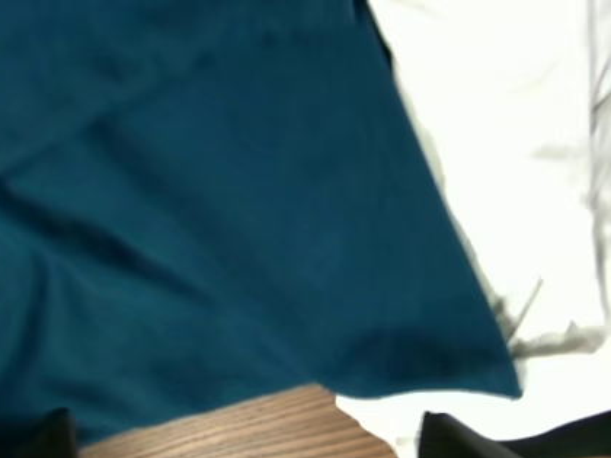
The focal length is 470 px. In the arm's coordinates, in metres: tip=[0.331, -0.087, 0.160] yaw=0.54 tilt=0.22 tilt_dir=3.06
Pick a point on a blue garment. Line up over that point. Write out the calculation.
Blue garment: pixel (127, 237)
Going straight down, the gripper lands at: (315, 239)
Error right in the picture ~ -0.109 m
Error up in the picture ~ -0.007 m
Picture right, in the arm's axes = (cos(yaw), sin(yaw)) = (cos(0.54), sin(0.54)) = (0.858, 0.514)
Picture up, in the arm's axes = (-sin(yaw), cos(yaw)) = (-0.514, 0.858)
Move = error right * picture right + error up * picture up = -0.109 * (0.858, 0.514) + (-0.007) * (-0.514, 0.858) = (-0.090, -0.062) m
New position = tip + move = (0.331, -0.087) + (-0.090, -0.062) = (0.241, -0.149) m
Distance to move = sqrt((-0.090)**2 + (-0.062)**2) = 0.109 m
Lined up already (within 0.02 m)? 0.109 >= 0.02, so no
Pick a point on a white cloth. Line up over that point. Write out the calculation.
White cloth: pixel (547, 85)
Going straight down, the gripper lands at: (315, 239)
Error right in the picture ~ 0.095 m
Error up in the picture ~ 0.076 m
Picture right, in the arm's axes = (cos(yaw), sin(yaw)) = (cos(0.54), sin(0.54)) = (0.858, 0.514)
Picture up, in the arm's axes = (-sin(yaw), cos(yaw)) = (-0.514, 0.858)
Move = error right * picture right + error up * picture up = 0.095 * (0.858, 0.514) + 0.076 * (-0.514, 0.858) = (0.042, 0.114) m
New position = tip + move = (0.331, -0.087) + (0.042, 0.114) = (0.373, 0.027) m
Distance to move = sqrt(0.042**2 + 0.114**2) = 0.121 m
Lined up already (within 0.02 m)? 0.121 >= 0.02, so no
